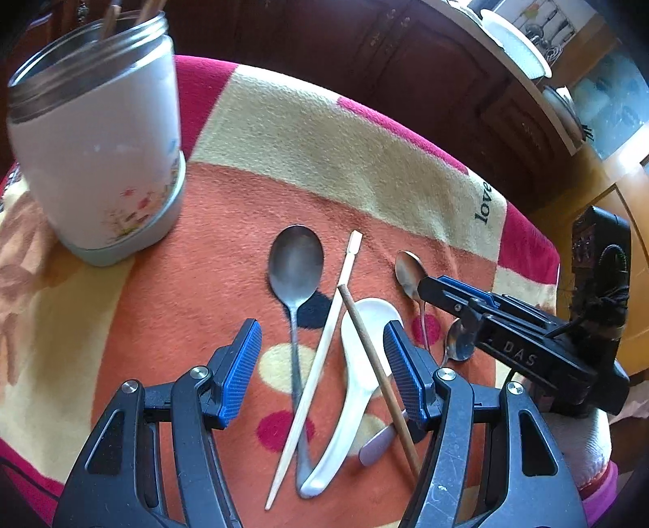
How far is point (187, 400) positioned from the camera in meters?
0.062

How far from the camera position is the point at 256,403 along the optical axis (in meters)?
0.125

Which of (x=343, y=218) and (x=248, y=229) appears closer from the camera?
(x=248, y=229)

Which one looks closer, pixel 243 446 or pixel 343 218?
pixel 243 446

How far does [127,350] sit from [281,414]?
98 mm

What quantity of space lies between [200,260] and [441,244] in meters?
0.209

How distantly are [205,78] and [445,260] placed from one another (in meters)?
0.275

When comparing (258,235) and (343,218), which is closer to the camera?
(258,235)

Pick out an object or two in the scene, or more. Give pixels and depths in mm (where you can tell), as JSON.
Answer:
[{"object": "jar", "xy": [102, 150]}, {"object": "patterned blanket", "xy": [308, 134], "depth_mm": 182}, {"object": "chopstick", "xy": [316, 366], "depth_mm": 147}]

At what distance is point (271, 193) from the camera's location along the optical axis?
177mm

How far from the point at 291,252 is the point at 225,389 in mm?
101

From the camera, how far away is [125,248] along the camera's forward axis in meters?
0.114

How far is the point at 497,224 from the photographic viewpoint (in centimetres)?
24.7

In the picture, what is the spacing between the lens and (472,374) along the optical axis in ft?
0.635

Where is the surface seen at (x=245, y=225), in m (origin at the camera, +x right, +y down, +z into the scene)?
(-0.052, -0.028, 0.165)

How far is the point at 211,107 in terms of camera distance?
6.22 inches

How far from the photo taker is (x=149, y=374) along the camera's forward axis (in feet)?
0.352

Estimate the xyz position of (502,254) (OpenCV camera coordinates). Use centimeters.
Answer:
(22.8, -1.4, 25.5)
